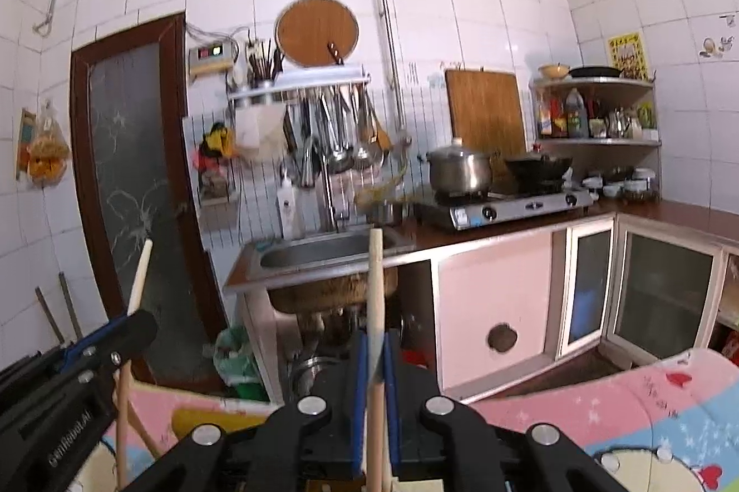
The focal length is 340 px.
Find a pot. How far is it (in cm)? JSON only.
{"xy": [459, 169], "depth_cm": 116.9}
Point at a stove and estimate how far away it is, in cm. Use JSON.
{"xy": [472, 212], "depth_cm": 109.1}
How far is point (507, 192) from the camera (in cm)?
131.1
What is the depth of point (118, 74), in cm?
109.1
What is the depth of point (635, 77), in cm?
130.9
